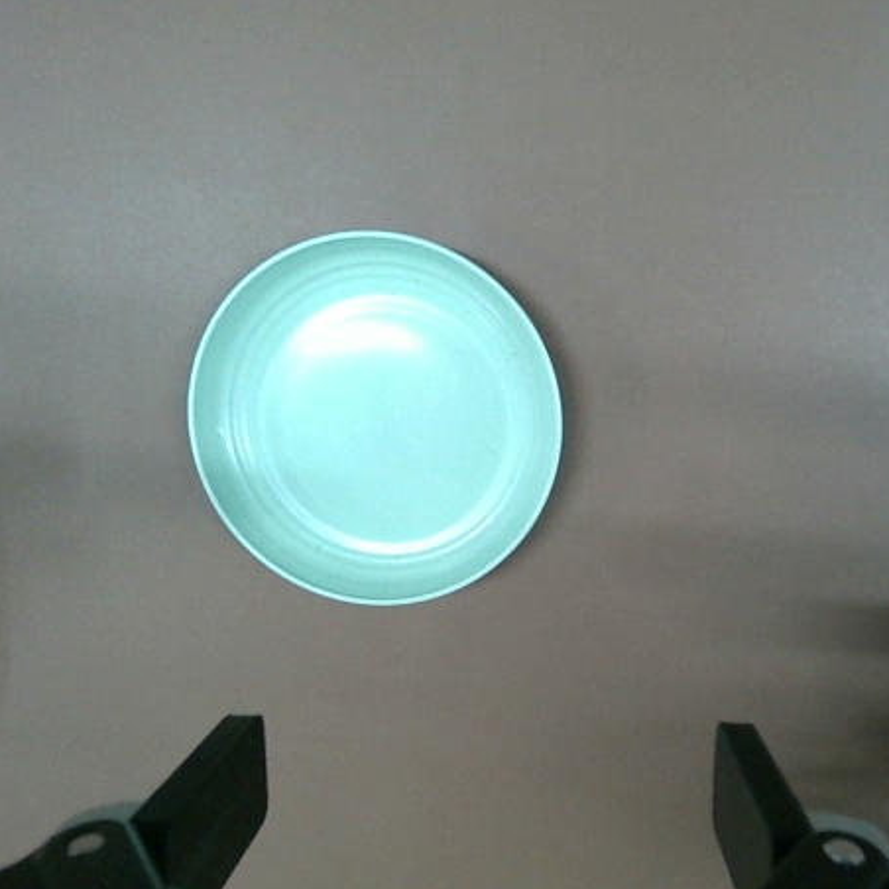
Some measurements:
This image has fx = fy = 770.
### Width of the plate greater than 15 centimetres?
(1) Yes
(2) No
(1) Yes

